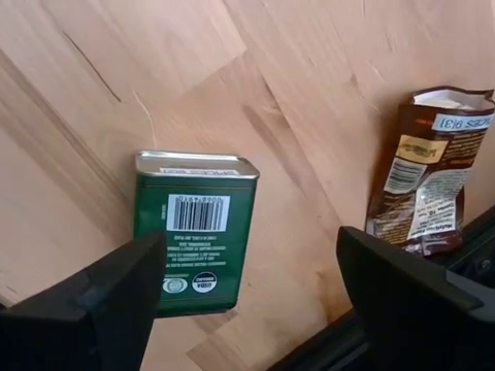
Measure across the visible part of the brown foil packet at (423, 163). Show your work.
True span ≈ 5.4 cm
Opposite edges: (383, 152), (467, 175)
Span in pixels = sqrt((467 - 383)^2 + (175 - 152)^2) = 87 px
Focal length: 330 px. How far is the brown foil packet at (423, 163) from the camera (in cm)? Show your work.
Distance from the camera = focal length * true span / span in pixels = 330 * 5.4 / 87 = 20.5 cm
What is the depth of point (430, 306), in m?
0.068
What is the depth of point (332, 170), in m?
0.202
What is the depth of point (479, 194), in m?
0.236
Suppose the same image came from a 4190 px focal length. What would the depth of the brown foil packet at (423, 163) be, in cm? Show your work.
Distance from the camera = focal length * true span / span in pixels = 4190 * 5.4 / 87 = 260.1 cm
